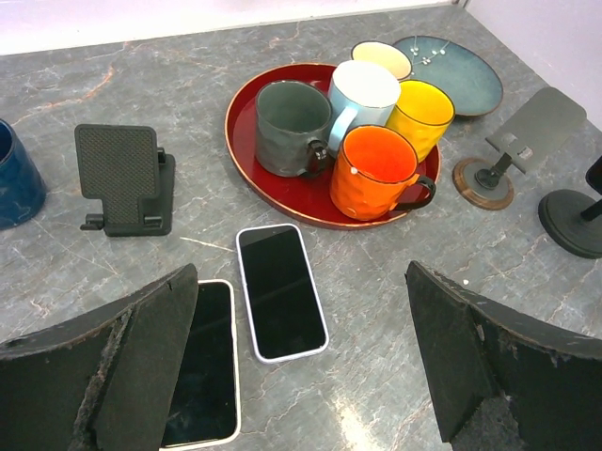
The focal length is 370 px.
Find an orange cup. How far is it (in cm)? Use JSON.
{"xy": [377, 160], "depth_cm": 46.9}
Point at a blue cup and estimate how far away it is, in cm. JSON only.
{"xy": [22, 183], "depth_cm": 36.0}
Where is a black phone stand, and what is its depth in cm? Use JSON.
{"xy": [128, 173], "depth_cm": 34.0}
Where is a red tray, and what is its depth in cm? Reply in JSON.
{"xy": [302, 197], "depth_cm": 46.6}
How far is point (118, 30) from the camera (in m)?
0.57
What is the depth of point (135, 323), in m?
0.10
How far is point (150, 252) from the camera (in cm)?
39.9
